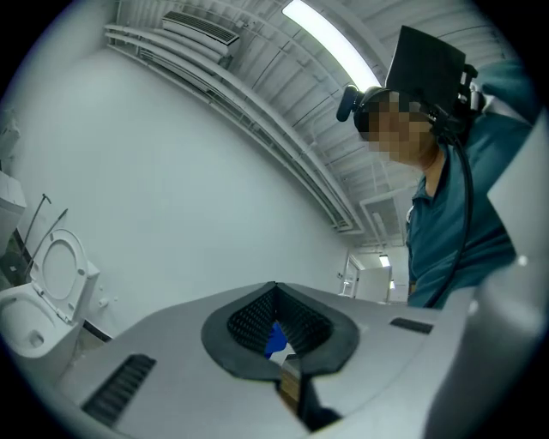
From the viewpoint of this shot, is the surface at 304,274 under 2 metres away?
yep
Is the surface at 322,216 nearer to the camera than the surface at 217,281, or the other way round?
The surface at 217,281 is in front.
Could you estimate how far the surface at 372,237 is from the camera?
Its depth is about 2.24 metres.
